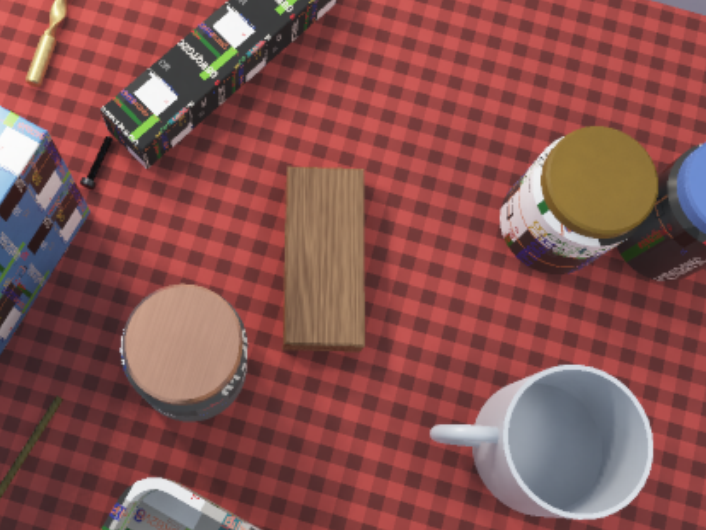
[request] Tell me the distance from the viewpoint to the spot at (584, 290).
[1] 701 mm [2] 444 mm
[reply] [1] 701 mm
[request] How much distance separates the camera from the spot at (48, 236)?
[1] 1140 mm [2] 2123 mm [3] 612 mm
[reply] [3] 612 mm
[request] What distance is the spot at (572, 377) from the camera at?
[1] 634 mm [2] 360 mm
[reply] [1] 634 mm
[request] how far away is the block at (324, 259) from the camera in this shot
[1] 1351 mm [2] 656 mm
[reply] [2] 656 mm
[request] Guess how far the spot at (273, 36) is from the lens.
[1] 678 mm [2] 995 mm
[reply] [1] 678 mm
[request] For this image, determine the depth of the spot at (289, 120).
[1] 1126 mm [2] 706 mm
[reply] [2] 706 mm
